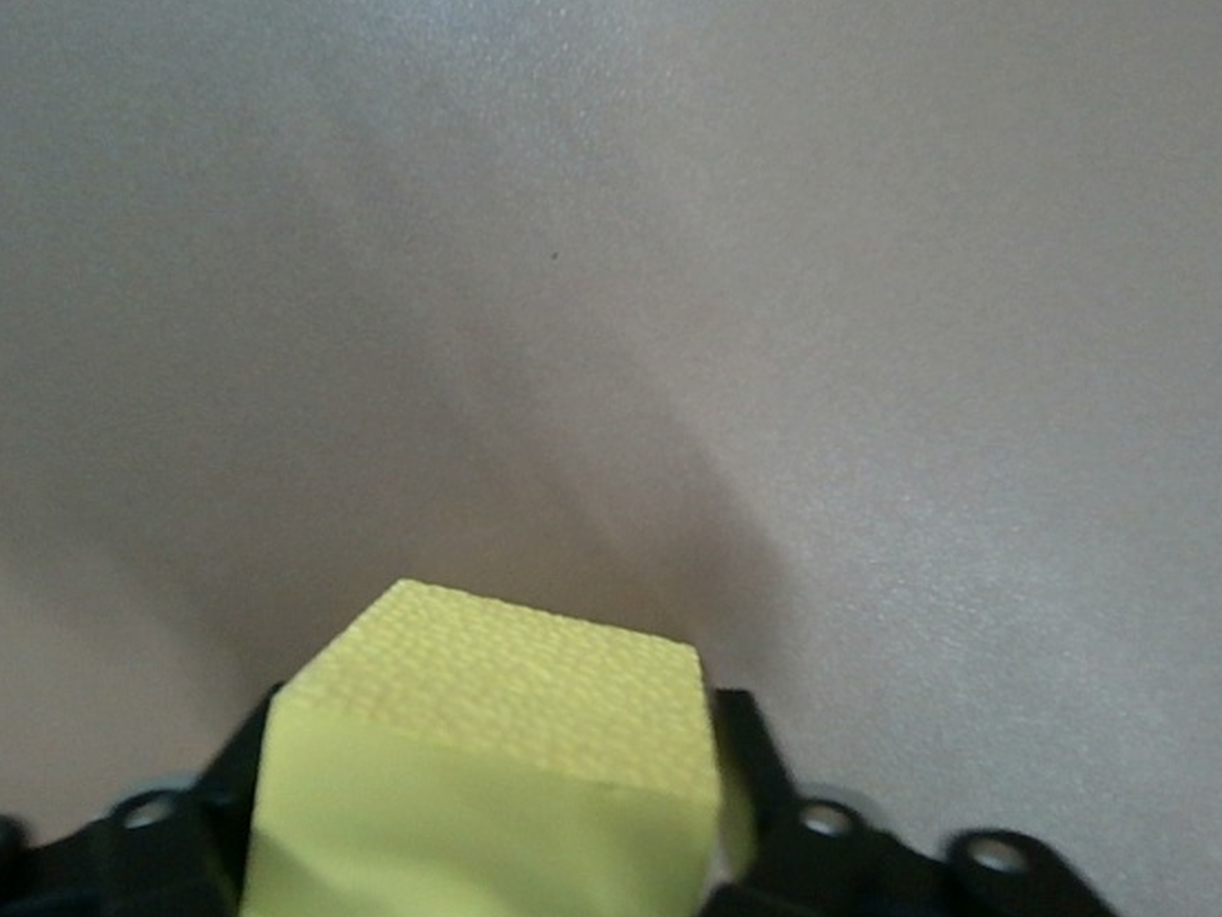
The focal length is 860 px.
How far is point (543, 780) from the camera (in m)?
0.108
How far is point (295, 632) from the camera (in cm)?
17.3
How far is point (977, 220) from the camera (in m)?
0.152
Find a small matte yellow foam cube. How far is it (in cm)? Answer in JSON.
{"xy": [488, 771], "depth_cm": 10.8}
